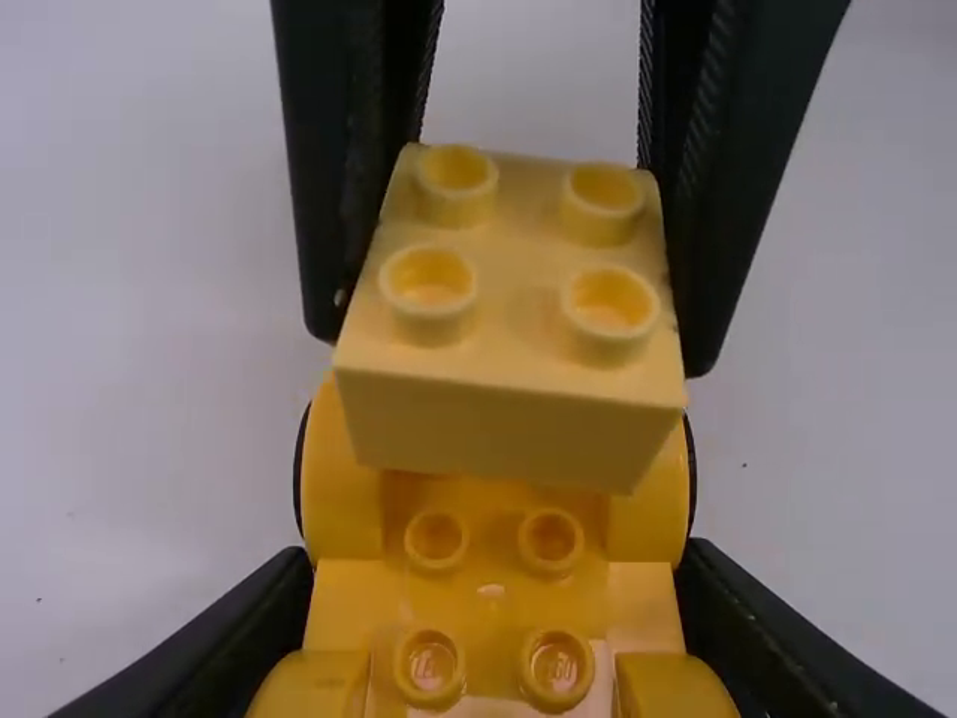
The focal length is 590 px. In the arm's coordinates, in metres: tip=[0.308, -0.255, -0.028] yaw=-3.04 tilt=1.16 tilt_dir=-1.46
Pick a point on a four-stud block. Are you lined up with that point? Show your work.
Four-stud block: at (516, 299)
Spot straight below the gripper: (494, 576)
Gap right in the image ≈ 0.004 m
Gap up in the image ≈ 0.007 m
Image right, in the arm's axes = (cos(yaw), sin(yaw)) = (cos(-3.04), sin(-3.04)) = (-0.995, -0.101)
Image up, in the arm's axes = (-sin(yaw), cos(yaw)) = (0.101, -0.995)
Move = gap right × image right + gap up × image up = 0.004 × (-0.995, -0.101) + 0.007 × (0.101, -0.995) = (-0.003, -0.007) m
Target = tip + move = (0.308, -0.255) + (-0.003, -0.007) = (0.305, -0.262) m
Distance to move = √((-0.003)² + (-0.007)²) = 0.008 m
Lined up (within 0.02 m)? 0.008 < 0.02, so yes
